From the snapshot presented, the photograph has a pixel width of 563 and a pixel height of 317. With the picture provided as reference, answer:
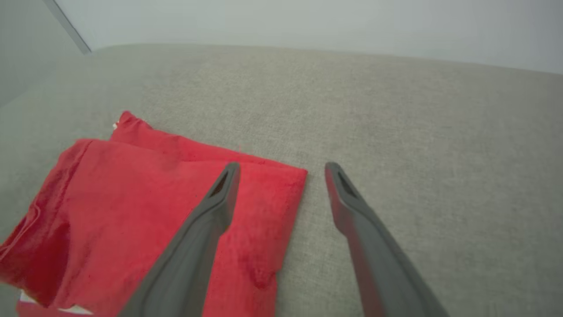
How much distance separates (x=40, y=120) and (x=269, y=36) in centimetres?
48.0

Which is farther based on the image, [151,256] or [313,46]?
[313,46]

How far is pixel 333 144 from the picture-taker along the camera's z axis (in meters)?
0.217

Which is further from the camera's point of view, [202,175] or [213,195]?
[202,175]

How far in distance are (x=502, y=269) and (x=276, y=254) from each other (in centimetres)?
15.6

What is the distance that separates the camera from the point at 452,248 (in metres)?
0.149

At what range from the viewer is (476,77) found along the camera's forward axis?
0.285 m

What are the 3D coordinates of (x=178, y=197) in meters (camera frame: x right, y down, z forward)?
(-0.078, 0.032, 0.163)

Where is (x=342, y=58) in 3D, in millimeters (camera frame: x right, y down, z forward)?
(101, -159, 349)

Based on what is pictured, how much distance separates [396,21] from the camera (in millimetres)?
430

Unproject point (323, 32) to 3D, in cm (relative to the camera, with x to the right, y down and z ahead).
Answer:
(10.0, -28.4, 49.3)

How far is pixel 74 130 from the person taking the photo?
280mm

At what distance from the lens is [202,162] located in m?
0.199

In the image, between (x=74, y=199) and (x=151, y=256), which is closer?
(x=151, y=256)

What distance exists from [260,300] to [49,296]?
0.529ft

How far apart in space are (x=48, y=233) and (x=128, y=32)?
761mm

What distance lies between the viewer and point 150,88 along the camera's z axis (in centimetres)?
32.5

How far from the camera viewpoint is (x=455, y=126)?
0.727ft

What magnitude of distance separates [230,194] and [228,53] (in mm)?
378

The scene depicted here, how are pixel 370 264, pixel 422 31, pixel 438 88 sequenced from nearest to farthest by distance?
pixel 370 264 → pixel 438 88 → pixel 422 31

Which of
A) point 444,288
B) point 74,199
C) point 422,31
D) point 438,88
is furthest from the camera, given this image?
point 422,31

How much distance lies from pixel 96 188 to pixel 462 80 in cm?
43.0

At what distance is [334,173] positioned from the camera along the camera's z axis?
96mm
